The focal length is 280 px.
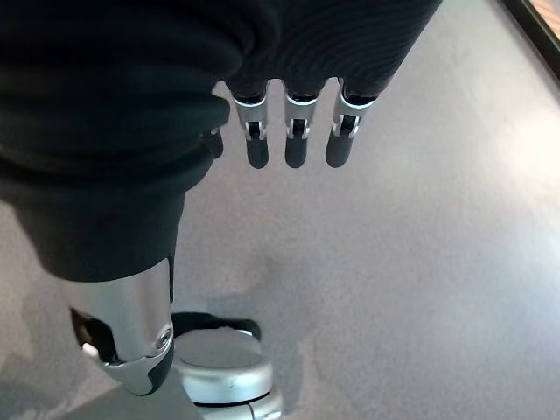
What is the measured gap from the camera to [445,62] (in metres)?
0.771

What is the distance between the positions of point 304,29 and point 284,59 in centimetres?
1.2

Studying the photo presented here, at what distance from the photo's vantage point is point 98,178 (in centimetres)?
6.2

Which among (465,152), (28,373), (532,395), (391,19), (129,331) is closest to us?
(391,19)

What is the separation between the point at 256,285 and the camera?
57.8 cm

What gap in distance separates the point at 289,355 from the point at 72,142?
1.865 ft

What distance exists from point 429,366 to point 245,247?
445 millimetres

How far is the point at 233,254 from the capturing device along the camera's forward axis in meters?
0.594

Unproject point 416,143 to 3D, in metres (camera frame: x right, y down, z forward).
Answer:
(0.372, -0.201, 0.695)

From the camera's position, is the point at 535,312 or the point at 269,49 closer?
the point at 269,49

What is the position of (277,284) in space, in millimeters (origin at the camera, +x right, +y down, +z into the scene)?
(22, 130, 581)

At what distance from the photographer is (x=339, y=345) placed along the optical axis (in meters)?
0.558

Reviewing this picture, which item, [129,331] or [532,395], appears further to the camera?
[532,395]

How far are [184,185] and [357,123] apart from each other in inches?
4.68

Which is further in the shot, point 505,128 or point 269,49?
point 505,128

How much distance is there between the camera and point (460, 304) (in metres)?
0.595

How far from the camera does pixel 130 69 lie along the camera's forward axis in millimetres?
53

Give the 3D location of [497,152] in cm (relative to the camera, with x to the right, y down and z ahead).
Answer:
(58.1, -17.8, 70.0)

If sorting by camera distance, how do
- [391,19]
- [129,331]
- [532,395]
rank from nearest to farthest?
1. [391,19]
2. [129,331]
3. [532,395]

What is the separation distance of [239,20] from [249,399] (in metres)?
0.256

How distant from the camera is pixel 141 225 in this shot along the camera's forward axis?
2.89 inches

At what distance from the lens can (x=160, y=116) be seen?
61 millimetres

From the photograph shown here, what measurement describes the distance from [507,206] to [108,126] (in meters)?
0.856
